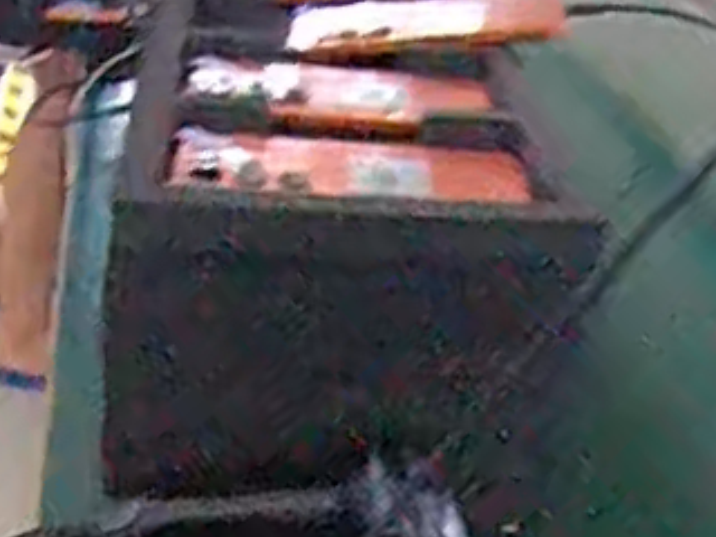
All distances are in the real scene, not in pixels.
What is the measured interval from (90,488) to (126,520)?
2.3 centimetres

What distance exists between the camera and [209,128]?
646mm

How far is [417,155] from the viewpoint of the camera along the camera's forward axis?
641mm

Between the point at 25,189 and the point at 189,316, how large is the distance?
1.473 metres

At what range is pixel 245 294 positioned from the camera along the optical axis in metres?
0.576

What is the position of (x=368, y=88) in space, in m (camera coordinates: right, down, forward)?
(0.006, -0.101, 0.715)

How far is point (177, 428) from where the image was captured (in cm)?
58.5

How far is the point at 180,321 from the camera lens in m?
0.581

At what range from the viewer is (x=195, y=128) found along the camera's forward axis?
637 mm

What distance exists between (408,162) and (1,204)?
1.489 m

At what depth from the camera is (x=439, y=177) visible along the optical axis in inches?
24.51

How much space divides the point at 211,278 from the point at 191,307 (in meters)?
0.017

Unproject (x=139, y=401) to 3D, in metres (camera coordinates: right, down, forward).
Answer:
(-0.101, 0.062, 0.585)

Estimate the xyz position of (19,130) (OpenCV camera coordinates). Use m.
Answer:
(-0.526, -0.213, 1.982)

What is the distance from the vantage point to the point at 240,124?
0.655 m

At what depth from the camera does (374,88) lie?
28.17 inches

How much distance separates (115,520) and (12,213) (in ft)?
4.837

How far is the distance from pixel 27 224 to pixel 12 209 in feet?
0.111
